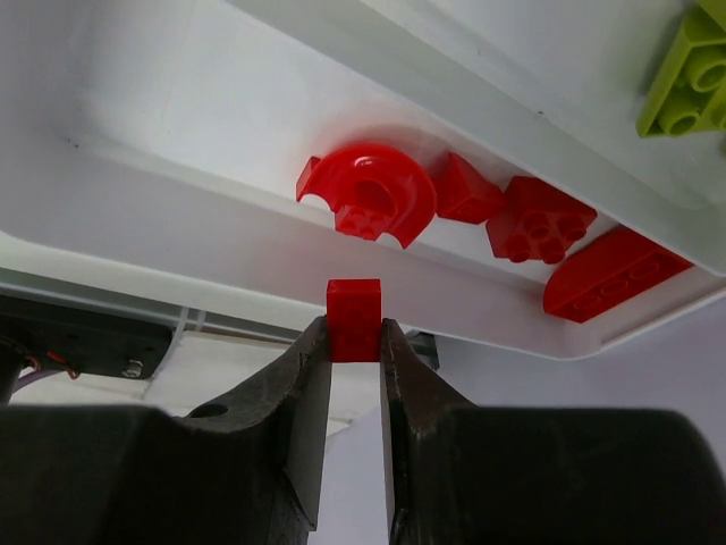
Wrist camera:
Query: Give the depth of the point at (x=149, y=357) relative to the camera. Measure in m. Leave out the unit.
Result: 0.28
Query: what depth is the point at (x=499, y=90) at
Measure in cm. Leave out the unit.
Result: 14
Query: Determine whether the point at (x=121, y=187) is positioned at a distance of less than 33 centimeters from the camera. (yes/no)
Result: Yes.
